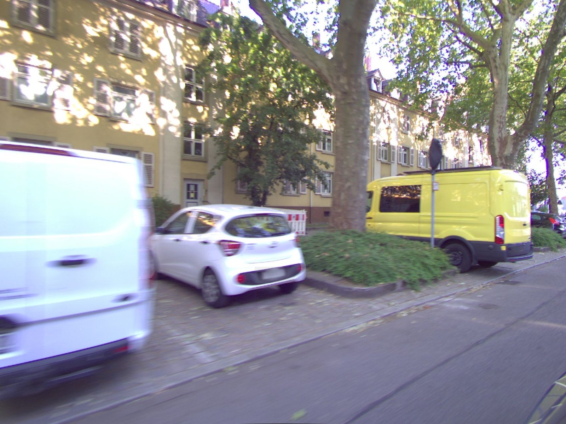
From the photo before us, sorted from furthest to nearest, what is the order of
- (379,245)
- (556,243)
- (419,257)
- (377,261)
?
(556,243)
(379,245)
(419,257)
(377,261)

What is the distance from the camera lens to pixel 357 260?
6550 millimetres

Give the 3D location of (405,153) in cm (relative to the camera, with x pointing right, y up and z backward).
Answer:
(1131, 520, -3221)

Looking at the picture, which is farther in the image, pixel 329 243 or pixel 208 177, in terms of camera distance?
pixel 208 177

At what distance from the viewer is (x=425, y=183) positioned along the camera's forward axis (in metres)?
9.40

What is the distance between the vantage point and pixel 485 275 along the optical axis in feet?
27.1

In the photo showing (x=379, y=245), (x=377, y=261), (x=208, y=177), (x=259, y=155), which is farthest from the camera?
(x=259, y=155)

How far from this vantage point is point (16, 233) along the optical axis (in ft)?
7.92

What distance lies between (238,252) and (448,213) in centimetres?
612

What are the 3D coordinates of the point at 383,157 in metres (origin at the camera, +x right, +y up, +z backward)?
(8.45, 4.41, -29.27)

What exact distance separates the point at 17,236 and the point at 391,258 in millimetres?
6084

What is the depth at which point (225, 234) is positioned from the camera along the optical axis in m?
5.26

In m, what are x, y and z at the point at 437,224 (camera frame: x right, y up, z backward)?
(4.00, -0.32, -9.07)

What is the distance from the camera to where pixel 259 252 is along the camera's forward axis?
17.5ft

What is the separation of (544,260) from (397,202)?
16.3ft

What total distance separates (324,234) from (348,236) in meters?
0.73

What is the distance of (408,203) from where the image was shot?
990 cm

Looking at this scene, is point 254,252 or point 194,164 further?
point 194,164

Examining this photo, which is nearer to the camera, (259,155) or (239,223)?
(239,223)

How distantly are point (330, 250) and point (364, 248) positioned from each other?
73 cm

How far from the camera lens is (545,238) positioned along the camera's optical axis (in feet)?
43.8

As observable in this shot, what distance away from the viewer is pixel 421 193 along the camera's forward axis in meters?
9.49

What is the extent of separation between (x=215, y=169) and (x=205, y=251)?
45.7 feet
